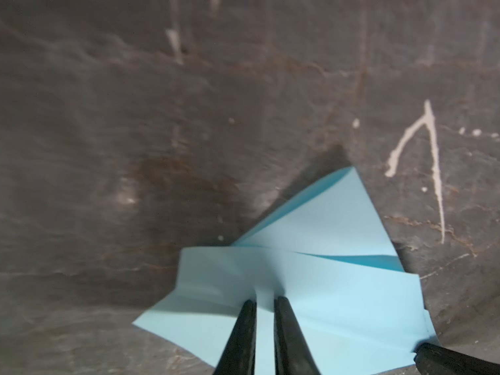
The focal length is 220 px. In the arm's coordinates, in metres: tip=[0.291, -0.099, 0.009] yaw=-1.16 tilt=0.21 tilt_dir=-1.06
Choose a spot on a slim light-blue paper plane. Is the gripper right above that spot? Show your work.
Slim light-blue paper plane: at (319, 256)
Going straight down, the gripper lands at: (262, 311)
Offset right in the image ≈ 0.023 m
Offset up in the image ≈ 0.025 m
Image right, in the arm's axes = (cos(yaw), sin(yaw)) = (cos(-1.16), sin(-1.16)) = (0.399, -0.917)
Image up, in the arm's axes = (-sin(yaw), cos(yaw)) = (0.917, 0.399)
Move = offset right × image right + offset up × image up = 0.023 × (0.399, -0.917) + 0.025 × (0.917, 0.399) = (0.032, -0.011) m
New position = tip + move = (0.291, -0.099) + (0.032, -0.011) = (0.323, -0.110) m
Distance to move = √(0.032² + (-0.011)²) = 0.034 m
Lined up (within 0.02 m)? 0.034 ≥ 0.02, so no
